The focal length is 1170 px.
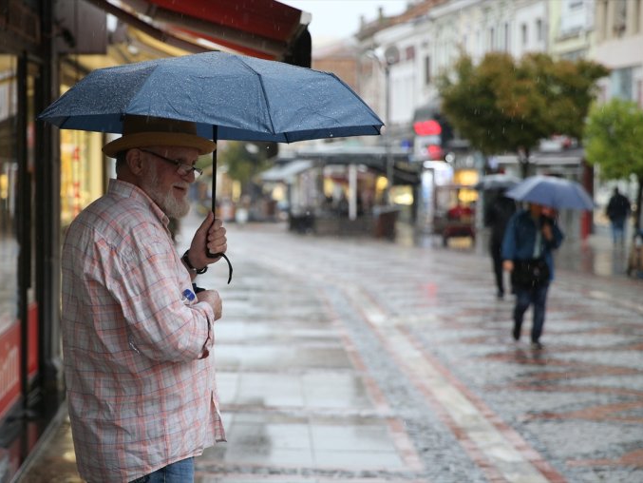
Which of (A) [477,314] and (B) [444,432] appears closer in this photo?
(B) [444,432]

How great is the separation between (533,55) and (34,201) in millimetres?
26967

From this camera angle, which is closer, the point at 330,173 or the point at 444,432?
the point at 444,432

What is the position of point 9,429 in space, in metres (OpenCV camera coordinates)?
(-2.02, 1.21, 7.57)

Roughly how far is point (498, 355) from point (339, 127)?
26.9 ft

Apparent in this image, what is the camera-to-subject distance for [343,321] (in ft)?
48.2

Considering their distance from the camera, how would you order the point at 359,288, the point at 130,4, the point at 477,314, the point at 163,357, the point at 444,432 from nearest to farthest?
the point at 163,357
the point at 130,4
the point at 444,432
the point at 477,314
the point at 359,288

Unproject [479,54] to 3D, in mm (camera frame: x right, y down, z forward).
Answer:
(7016, -8305, 52227)

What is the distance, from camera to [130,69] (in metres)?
3.72

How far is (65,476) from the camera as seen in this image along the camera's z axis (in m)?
6.65

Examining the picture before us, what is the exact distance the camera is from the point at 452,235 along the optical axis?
110 feet

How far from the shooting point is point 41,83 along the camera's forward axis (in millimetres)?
8505

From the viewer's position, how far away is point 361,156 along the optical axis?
42.0 meters

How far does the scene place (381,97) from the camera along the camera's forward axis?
2690 inches

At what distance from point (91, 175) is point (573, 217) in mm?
28504

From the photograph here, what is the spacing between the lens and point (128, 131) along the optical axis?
148 inches

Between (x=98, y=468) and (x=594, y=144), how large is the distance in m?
22.6

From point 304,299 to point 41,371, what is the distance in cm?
886

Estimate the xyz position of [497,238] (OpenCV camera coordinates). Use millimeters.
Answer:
(2613, -49, 17456)

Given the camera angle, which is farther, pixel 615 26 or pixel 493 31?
pixel 493 31

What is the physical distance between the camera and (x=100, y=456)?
3.55 meters

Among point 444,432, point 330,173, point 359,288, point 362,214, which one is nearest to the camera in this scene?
point 444,432

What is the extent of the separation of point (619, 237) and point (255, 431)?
26458 mm
